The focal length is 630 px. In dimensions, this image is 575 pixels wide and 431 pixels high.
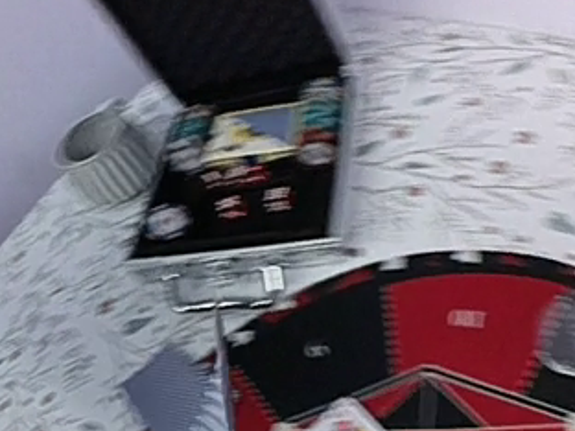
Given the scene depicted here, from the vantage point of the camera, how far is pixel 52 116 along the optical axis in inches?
31.17

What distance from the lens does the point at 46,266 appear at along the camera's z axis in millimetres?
656

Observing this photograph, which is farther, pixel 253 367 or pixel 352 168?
pixel 352 168

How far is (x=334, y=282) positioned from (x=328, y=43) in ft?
0.767

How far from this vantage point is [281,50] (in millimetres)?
601

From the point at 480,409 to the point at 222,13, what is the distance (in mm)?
411

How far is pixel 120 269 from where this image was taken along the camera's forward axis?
0.603m

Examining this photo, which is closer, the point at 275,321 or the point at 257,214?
the point at 275,321

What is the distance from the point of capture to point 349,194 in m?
0.514

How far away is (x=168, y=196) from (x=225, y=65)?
0.478ft

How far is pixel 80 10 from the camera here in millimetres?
773

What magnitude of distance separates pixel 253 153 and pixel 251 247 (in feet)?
0.391

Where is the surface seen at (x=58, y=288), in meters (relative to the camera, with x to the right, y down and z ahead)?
(-0.239, 0.075, 0.622)

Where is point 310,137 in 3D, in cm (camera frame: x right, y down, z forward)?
(2.1, -7.0, 55.8)

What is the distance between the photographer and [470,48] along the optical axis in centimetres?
61.1

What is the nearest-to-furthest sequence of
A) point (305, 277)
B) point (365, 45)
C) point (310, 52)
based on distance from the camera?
point (305, 277) → point (310, 52) → point (365, 45)

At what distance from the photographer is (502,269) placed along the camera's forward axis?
443mm

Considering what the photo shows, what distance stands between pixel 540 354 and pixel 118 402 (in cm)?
33.6

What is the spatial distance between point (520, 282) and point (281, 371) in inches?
7.40

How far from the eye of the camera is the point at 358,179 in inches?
21.95

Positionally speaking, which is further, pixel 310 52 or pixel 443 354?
pixel 310 52

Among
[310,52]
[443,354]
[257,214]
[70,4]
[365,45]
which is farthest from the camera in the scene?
[70,4]

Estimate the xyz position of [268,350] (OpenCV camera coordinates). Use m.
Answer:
(-0.015, 0.104, 0.477)
